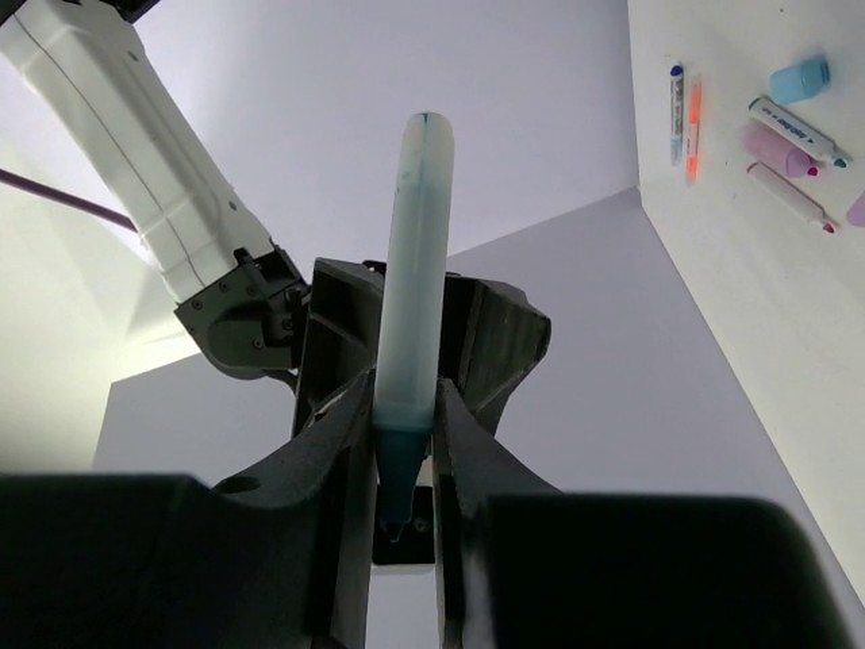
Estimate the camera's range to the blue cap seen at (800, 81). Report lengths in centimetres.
Its depth is about 33.8 cm.
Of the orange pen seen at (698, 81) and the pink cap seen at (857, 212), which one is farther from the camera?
The orange pen.
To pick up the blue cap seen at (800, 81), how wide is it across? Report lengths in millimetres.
That'd be about 23 mm.
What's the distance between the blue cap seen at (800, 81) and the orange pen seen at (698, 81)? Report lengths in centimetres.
Approximately 20.5 cm.
